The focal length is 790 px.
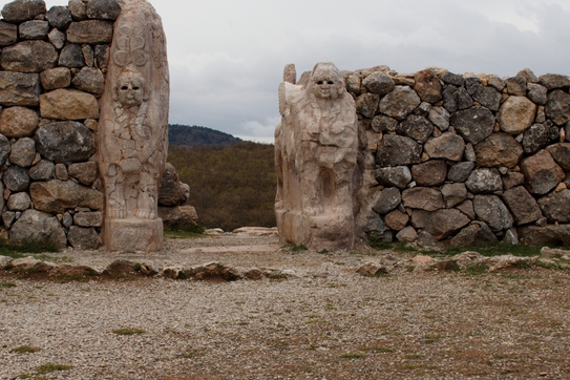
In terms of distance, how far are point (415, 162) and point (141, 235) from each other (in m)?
4.15

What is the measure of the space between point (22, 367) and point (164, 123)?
22.1 feet

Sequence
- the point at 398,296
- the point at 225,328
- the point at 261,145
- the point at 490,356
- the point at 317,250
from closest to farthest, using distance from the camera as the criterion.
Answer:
the point at 490,356 < the point at 225,328 < the point at 398,296 < the point at 317,250 < the point at 261,145

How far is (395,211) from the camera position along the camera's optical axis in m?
11.8

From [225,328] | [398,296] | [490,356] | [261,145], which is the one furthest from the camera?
[261,145]

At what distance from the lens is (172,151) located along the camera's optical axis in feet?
90.2

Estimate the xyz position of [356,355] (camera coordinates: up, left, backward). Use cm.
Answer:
(-102, -44, -488)

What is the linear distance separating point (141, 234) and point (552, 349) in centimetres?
677

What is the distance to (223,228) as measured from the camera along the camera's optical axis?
748 inches

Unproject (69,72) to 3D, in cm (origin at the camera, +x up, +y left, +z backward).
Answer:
(162, 298, -1088)

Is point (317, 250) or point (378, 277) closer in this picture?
point (378, 277)

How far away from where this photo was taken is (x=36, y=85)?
1079cm

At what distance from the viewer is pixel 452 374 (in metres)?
4.41

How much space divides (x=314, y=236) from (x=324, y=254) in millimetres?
402

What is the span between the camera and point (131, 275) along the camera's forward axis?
7.95 m

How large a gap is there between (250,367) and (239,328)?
107 centimetres

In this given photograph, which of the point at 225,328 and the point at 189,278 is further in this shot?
the point at 189,278

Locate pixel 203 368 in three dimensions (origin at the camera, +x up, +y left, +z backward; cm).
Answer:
(-106, 49, -465)

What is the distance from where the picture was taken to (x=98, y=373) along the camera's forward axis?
14.9 ft

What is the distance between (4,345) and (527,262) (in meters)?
5.37

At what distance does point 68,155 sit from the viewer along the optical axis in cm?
1080

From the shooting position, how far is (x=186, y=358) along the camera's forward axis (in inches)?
192

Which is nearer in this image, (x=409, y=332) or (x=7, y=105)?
(x=409, y=332)
